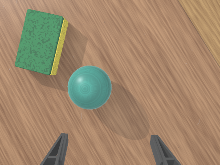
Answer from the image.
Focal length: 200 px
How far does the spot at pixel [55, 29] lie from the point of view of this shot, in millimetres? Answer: about 310 millimetres
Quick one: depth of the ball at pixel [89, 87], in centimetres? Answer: about 27.1 centimetres
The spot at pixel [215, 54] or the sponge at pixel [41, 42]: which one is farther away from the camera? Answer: the spot at pixel [215, 54]
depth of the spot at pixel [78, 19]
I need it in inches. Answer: about 13.3 inches
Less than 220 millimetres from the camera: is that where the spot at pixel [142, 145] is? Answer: nope
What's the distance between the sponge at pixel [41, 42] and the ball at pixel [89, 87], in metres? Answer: about 0.115 metres
